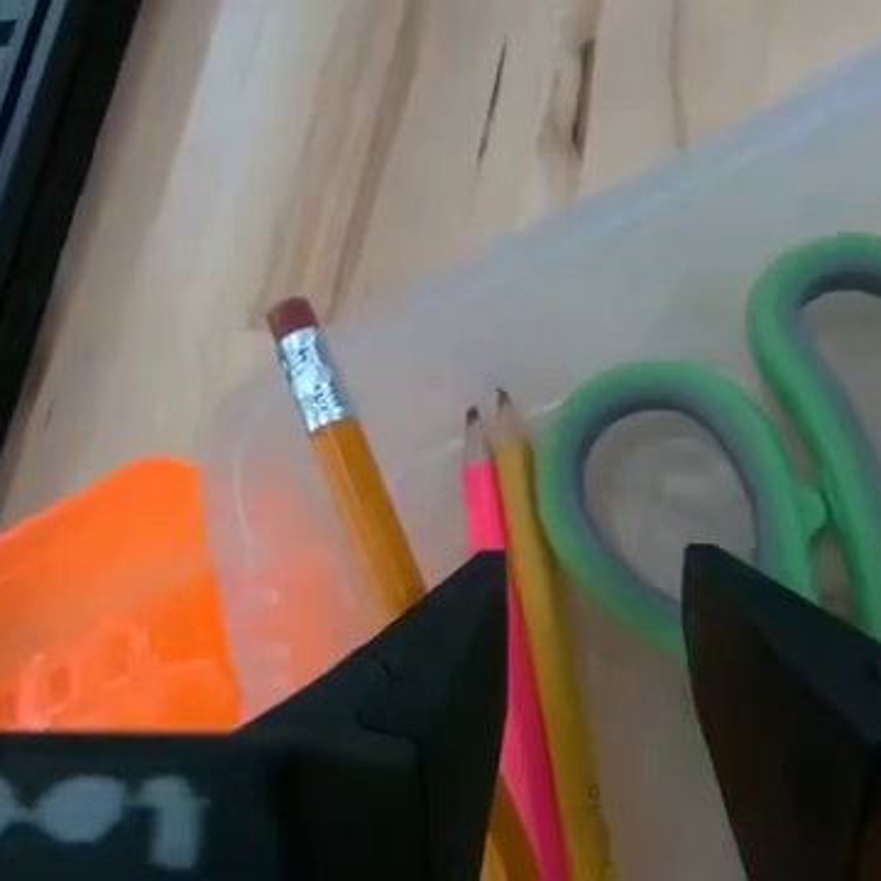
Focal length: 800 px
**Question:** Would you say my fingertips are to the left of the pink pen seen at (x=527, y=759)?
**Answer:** Nope.

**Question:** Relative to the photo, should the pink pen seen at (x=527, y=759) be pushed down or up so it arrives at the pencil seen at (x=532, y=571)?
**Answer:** Up.

